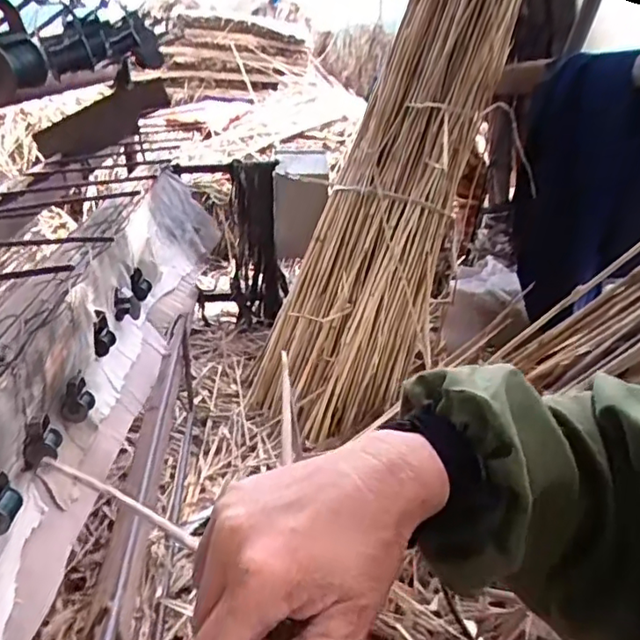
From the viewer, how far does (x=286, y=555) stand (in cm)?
23.2

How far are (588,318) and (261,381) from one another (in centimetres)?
110.8

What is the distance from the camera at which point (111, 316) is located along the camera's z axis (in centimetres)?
119.1

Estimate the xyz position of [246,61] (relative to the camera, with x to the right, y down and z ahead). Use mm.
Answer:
(-335, -1175, 2622)

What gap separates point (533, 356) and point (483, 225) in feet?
5.24

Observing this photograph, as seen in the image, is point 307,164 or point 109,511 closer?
point 109,511

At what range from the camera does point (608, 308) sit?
105.6 centimetres

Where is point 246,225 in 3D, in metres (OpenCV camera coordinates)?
(-0.266, -0.342, 2.096)

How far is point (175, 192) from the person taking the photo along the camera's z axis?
1.84 m

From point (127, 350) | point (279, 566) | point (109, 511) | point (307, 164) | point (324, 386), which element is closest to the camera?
point (279, 566)

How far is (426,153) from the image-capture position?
216.8 cm

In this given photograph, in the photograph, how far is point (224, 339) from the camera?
222.1 centimetres

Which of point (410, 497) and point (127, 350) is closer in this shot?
point (410, 497)

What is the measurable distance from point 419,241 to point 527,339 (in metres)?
0.80

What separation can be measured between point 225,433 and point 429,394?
1.50 m

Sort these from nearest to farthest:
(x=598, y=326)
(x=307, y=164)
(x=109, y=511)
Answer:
(x=598, y=326) → (x=109, y=511) → (x=307, y=164)

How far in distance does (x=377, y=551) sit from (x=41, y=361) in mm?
764

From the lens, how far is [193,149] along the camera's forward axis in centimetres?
271.8

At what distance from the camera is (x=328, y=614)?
0.757 ft

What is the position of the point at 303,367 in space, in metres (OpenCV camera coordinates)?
(-0.051, 0.145, 1.787)

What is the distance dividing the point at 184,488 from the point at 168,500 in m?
0.07

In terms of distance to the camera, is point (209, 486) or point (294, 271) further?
point (294, 271)

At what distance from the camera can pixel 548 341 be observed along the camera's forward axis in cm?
111.3
